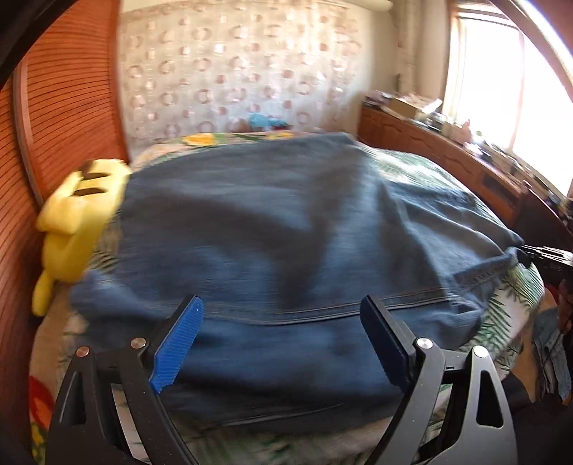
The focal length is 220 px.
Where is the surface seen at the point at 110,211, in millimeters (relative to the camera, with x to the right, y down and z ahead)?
(-415, -70, 416)

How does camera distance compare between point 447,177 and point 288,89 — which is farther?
point 288,89

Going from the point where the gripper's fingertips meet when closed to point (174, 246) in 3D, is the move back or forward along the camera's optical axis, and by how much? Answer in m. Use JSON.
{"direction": "forward", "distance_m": 0.024}

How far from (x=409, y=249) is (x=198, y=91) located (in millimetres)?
2033

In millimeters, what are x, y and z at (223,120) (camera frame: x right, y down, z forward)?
(-525, -1084, 1741)

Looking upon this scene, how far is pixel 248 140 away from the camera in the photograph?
1.188 meters

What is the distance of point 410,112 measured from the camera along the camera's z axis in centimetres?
136.6

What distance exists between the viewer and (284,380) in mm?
95

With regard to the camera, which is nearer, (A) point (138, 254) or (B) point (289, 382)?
(B) point (289, 382)

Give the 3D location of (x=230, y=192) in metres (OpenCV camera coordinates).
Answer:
(-0.044, -0.041, 0.183)

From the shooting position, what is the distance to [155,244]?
0.511ft

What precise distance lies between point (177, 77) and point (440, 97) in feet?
7.510

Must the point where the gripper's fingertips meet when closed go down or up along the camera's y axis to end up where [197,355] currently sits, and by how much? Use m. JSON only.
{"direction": "down", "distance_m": 0.028}

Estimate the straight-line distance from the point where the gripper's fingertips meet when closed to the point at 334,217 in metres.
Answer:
0.080

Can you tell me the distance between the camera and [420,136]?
1281 mm

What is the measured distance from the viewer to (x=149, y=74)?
1226 mm

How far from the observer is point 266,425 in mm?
82

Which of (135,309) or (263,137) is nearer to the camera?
(135,309)

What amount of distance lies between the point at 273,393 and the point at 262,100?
2109 millimetres

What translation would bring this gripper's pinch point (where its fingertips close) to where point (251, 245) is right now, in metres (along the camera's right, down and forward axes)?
(-0.021, -0.031, 0.027)

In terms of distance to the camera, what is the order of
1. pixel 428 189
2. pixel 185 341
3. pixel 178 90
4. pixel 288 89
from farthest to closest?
pixel 288 89 → pixel 178 90 → pixel 428 189 → pixel 185 341

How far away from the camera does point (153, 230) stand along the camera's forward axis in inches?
6.47

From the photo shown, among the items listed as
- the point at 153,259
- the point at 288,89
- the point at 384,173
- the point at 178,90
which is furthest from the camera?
the point at 288,89

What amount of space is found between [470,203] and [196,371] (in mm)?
476

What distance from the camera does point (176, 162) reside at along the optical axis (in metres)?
0.205

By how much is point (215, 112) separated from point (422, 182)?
1.885m

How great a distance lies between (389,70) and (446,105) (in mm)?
777
